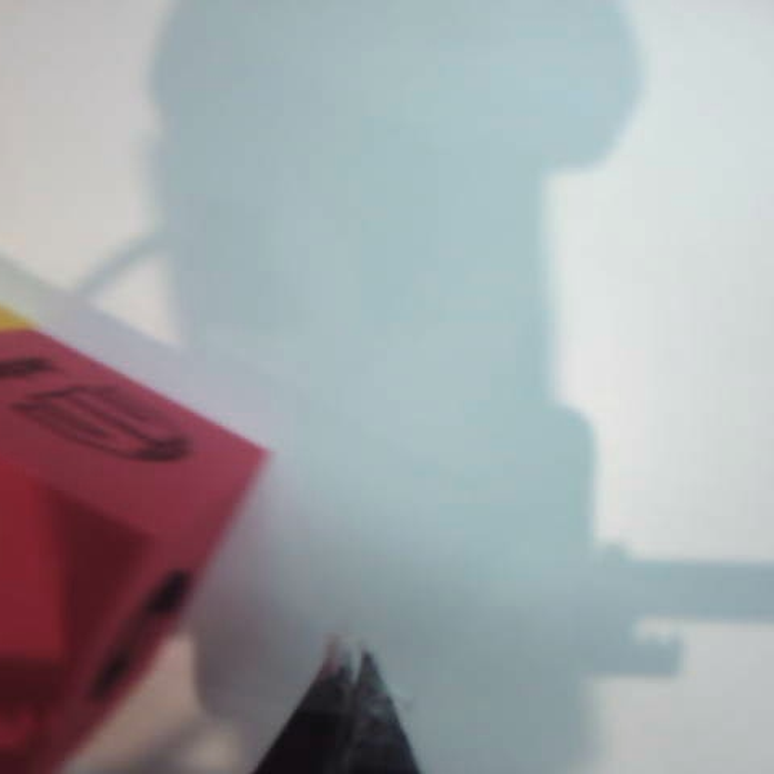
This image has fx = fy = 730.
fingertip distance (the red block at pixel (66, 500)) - 4 cm.
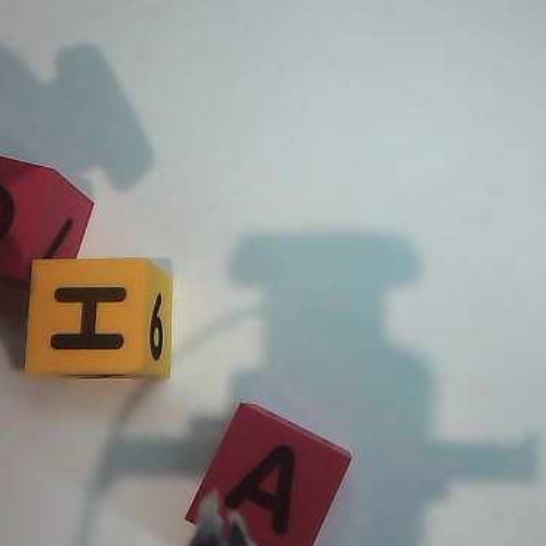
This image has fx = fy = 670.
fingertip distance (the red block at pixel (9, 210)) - 24 cm.
